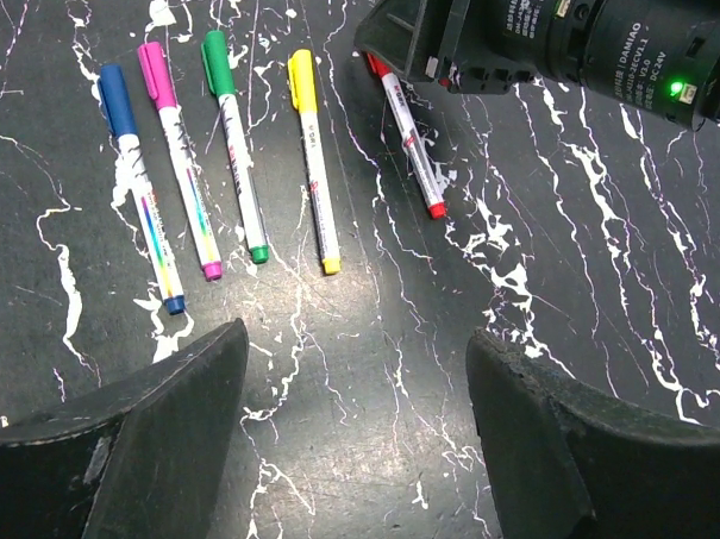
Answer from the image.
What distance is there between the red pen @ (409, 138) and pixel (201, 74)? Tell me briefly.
Estimated: 13.4cm.
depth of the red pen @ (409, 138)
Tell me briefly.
30.8cm from the camera.
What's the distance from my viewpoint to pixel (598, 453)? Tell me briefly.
Estimated at 6.6cm.
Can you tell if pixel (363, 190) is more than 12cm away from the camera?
yep
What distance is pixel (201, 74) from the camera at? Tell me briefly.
Looks like 28.1cm.
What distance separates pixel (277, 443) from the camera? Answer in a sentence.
Pixel (277, 443) sits about 25.1cm away.
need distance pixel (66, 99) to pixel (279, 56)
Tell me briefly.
Looks like 12.5cm.
